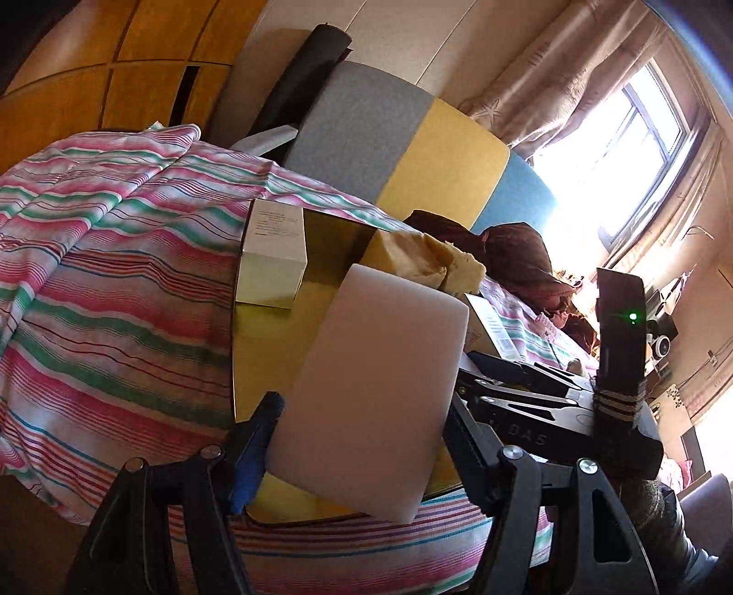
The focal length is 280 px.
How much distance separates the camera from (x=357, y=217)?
0.424 m

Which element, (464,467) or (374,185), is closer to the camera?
(464,467)

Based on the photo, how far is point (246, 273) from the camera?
19.7 cm

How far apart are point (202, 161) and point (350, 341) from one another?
0.439m

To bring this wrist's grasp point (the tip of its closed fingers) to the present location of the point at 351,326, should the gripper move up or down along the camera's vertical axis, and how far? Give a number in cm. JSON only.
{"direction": "up", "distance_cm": 3.2}

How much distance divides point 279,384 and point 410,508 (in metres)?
0.134

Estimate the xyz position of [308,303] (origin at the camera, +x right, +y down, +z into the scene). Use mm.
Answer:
(-47, -15, 254)

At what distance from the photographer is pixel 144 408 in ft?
0.418

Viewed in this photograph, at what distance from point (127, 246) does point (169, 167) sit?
0.207 m

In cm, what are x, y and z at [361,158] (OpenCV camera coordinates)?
(0.3, -56.9, 87.7)

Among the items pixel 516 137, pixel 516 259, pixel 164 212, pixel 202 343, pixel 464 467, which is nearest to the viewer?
pixel 464 467

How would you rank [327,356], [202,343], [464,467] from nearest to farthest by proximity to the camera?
[464,467]
[327,356]
[202,343]

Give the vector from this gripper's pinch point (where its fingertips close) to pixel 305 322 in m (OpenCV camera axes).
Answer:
(-0.046, -0.032, 0.107)

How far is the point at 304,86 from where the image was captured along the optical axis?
76.8 centimetres

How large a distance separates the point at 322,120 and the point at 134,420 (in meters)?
1.019

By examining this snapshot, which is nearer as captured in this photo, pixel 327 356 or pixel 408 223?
pixel 327 356

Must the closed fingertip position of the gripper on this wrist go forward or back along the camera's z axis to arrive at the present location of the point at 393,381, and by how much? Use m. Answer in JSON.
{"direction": "back", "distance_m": 0.029}

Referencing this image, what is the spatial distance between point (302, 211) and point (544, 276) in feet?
1.814

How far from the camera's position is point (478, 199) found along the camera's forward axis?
95.6 centimetres

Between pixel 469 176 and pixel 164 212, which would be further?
pixel 469 176

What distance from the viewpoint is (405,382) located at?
0.102 m

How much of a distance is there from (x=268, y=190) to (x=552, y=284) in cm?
60.8

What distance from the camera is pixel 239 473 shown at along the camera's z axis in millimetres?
67

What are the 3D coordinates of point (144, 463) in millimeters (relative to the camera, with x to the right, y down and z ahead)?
(-69, 46, 62)

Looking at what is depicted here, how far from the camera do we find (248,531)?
0.376 ft

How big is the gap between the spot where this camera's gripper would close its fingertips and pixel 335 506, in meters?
0.085

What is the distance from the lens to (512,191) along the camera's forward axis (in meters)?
0.942
